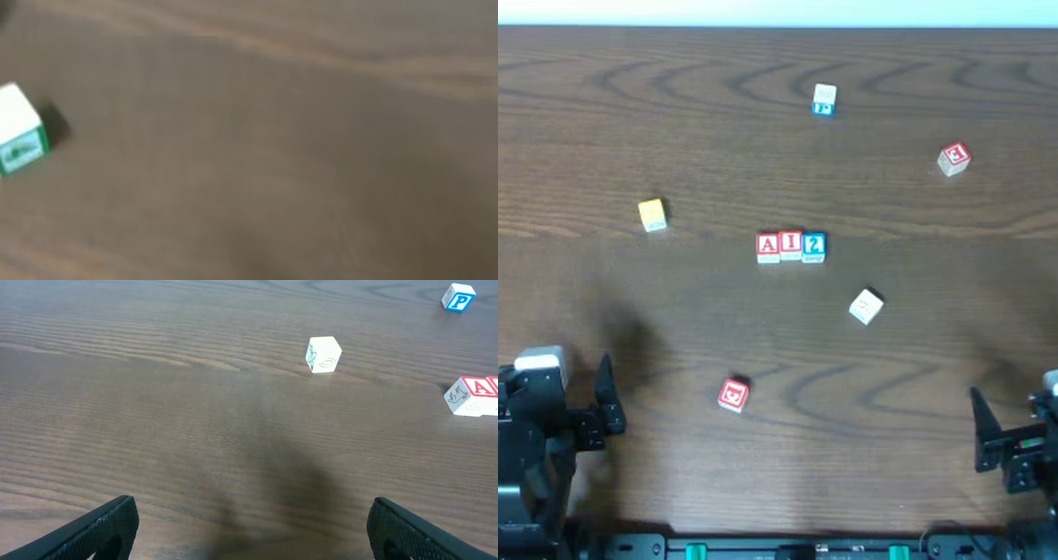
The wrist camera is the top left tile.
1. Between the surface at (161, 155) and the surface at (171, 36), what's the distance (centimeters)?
The distance is about 9.4 centimeters.
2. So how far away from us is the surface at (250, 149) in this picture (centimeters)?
About 33.7 centimeters.
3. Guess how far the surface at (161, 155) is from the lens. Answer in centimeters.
It's roughly 32.8 centimeters from the lens.
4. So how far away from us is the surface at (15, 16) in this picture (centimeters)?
I'd estimate 37.6 centimeters.
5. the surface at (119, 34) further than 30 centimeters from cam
yes
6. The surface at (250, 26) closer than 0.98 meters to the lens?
yes
